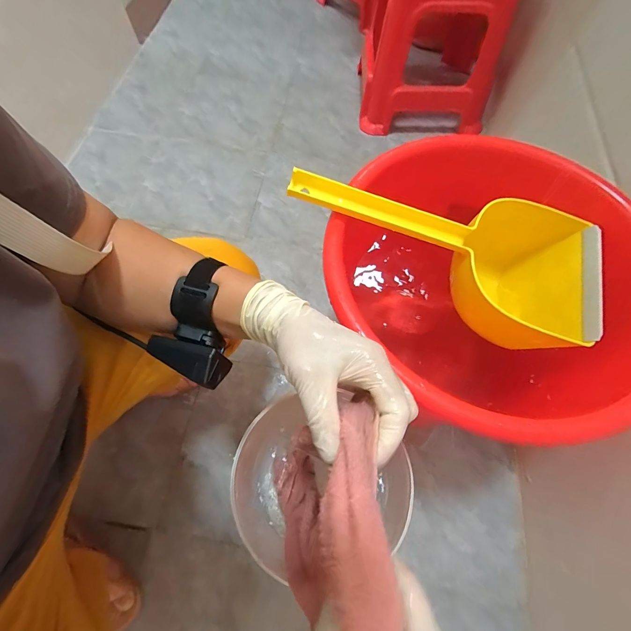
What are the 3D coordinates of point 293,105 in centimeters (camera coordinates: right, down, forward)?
(-6.8, -64.8, 97.7)

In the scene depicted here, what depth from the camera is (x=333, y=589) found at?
0.439 ft

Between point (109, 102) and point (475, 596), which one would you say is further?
point (109, 102)

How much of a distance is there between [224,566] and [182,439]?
214mm

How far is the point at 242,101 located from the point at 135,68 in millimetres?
386

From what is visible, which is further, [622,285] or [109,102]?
[109,102]

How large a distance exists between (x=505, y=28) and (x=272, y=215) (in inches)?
29.14

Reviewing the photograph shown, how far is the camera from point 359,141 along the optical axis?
0.908 m

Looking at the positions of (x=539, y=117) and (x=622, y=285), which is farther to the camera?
(x=539, y=117)

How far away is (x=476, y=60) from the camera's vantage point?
96.1 centimetres

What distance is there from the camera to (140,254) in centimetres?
26.6

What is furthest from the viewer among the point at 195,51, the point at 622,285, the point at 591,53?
the point at 195,51

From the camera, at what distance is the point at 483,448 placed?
0.585m

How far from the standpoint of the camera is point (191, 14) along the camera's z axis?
1.129m

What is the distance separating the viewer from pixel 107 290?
270 millimetres

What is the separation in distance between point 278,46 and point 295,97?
0.281 m

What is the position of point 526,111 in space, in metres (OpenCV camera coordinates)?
(0.822, -0.797, 1.237)

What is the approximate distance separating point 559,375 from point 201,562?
0.627 m

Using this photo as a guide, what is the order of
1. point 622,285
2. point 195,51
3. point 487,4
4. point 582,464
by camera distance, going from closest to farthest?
point 622,285, point 582,464, point 487,4, point 195,51

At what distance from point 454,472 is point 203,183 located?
877mm

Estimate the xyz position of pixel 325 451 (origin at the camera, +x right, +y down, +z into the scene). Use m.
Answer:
(0.006, 0.086, 0.199)

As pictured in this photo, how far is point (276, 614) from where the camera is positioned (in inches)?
18.41

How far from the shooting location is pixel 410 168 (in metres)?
0.412
